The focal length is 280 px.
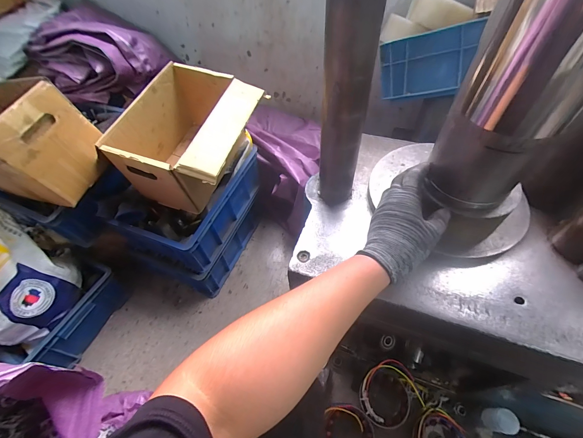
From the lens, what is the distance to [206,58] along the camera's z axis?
1087 mm

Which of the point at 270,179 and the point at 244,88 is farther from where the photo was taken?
the point at 270,179

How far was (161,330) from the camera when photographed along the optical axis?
2.786ft

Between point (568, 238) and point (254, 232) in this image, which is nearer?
point (568, 238)

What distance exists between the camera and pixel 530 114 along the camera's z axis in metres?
0.299

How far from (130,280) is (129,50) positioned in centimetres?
72.3

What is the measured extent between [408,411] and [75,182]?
3.171ft

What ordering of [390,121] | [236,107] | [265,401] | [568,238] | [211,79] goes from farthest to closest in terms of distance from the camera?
[390,121] → [211,79] → [236,107] → [568,238] → [265,401]

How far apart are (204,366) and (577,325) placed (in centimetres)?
49.3

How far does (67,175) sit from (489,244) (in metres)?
0.850

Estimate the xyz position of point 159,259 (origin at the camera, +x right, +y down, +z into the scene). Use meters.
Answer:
(-0.411, 0.126, 0.866)

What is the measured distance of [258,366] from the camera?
269 mm

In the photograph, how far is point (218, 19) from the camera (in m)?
0.945

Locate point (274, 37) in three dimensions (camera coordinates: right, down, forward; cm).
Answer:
(-5.6, -60.1, 92.0)

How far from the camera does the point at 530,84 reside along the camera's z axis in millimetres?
282

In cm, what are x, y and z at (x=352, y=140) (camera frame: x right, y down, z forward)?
(9.3, -11.9, 42.1)

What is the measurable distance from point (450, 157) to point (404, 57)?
1.112 ft

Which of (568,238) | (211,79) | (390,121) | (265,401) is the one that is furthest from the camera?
(390,121)

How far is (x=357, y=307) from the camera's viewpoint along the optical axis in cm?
33.8

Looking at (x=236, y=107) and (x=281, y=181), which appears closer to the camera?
(x=236, y=107)

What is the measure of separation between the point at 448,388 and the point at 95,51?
1.311 meters

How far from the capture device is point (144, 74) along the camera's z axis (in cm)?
89.2

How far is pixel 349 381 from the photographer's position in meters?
0.742
